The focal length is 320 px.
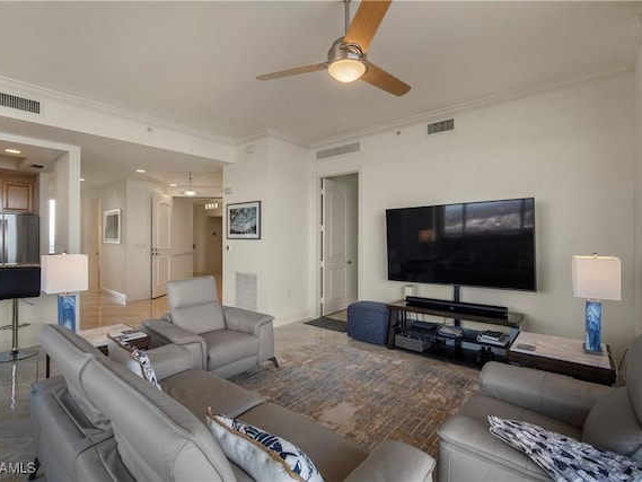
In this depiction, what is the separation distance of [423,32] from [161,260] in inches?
279

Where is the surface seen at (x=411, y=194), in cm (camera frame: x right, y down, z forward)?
(122, -63, 442)

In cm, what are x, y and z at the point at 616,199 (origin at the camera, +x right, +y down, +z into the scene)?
(284, -40, 313)

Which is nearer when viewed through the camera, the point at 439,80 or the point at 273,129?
the point at 439,80

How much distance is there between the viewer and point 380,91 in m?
3.58

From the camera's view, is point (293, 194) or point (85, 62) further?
point (293, 194)

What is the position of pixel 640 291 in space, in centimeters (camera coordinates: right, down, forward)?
(258, 41, 264)

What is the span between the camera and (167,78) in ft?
10.5

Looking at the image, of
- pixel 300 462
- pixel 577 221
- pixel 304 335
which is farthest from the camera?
pixel 304 335

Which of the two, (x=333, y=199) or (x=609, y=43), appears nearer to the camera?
(x=609, y=43)

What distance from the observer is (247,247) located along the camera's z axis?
16.9 feet

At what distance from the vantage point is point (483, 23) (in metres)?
2.44

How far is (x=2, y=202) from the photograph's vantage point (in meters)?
5.29

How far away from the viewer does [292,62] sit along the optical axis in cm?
296

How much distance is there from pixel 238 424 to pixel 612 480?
124 centimetres

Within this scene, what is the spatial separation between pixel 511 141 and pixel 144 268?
7.02m

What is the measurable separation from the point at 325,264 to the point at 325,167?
5.38 feet

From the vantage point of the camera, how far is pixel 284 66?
2998 mm

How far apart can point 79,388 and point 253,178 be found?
4094 millimetres

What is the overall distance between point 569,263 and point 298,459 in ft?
11.7

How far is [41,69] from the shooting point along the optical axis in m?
2.99

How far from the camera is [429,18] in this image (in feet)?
7.77

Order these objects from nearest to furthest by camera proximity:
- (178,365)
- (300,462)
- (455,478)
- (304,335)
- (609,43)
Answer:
(300,462)
(455,478)
(178,365)
(609,43)
(304,335)
